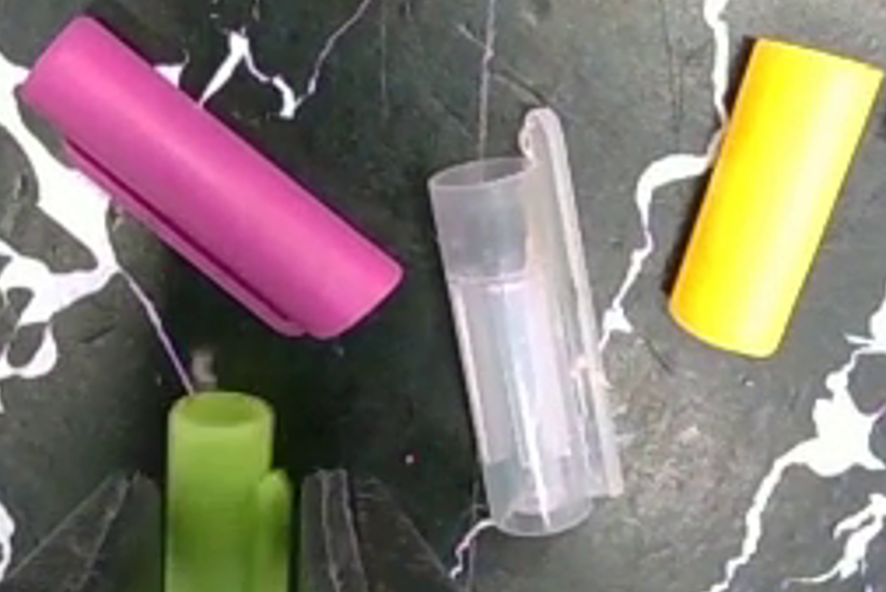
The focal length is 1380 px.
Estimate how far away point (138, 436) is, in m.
0.16
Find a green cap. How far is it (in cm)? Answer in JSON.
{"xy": [225, 558], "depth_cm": 14.8}
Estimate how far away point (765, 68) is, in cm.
13.6
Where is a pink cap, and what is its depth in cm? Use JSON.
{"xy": [148, 145], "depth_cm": 13.7}
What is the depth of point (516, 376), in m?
0.14
